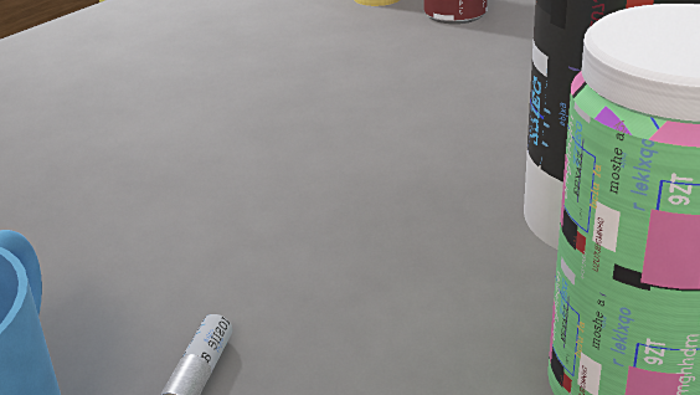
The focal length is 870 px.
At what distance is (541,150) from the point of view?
42.7 centimetres

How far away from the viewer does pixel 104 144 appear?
56.5 centimetres

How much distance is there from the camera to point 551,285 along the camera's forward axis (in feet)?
1.373

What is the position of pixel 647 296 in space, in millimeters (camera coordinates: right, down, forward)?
(98, 32, 290)

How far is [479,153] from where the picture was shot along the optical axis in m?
0.530

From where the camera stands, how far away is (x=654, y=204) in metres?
0.272

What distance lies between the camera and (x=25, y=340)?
0.980ft

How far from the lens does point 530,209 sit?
0.454 meters

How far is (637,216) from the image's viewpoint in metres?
0.277

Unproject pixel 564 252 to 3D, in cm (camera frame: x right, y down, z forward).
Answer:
(7.7, 2.0, 31.7)

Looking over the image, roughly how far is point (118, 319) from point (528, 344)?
18.9 cm

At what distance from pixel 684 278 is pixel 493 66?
1.242ft
